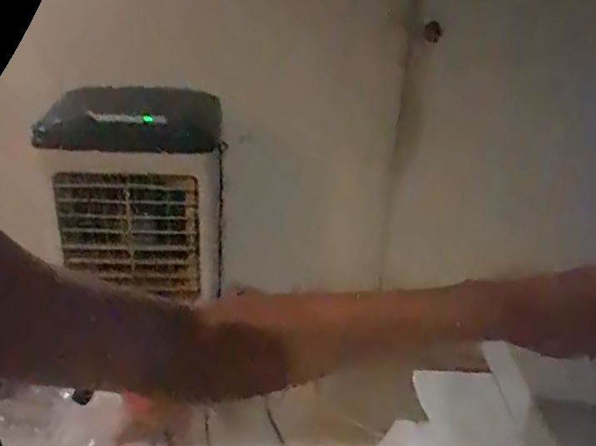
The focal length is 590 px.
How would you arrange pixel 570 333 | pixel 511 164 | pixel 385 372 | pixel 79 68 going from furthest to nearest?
pixel 385 372, pixel 79 68, pixel 570 333, pixel 511 164

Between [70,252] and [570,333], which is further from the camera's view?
[70,252]

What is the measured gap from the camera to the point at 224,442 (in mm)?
1580

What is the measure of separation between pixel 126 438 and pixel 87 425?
10.6 centimetres

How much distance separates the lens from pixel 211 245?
1331 millimetres

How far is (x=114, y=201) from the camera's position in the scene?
1.289 m

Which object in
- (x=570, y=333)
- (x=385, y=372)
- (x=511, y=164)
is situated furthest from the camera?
(x=385, y=372)

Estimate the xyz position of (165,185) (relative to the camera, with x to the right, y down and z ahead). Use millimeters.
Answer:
(-288, -80, 1285)

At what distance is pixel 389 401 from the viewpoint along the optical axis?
1.588 metres

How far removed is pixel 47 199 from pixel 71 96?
225 mm

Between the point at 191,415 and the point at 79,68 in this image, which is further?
the point at 191,415

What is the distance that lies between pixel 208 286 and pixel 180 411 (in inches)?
18.03

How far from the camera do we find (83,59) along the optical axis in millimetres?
1232

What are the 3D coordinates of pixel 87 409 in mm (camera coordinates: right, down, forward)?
(-561, 499, 1582)

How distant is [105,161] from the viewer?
4.162 ft

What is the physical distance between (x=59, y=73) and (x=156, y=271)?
1.533ft

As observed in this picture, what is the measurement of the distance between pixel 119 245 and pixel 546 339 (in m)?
1.033

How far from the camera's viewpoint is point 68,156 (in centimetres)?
125.8

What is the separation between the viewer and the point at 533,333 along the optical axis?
1.558 feet

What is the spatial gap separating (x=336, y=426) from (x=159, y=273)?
675 millimetres

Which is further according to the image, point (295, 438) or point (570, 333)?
point (295, 438)

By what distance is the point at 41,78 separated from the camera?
1.223 m

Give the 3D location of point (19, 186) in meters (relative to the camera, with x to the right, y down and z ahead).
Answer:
(-0.592, -0.077, 1.260)
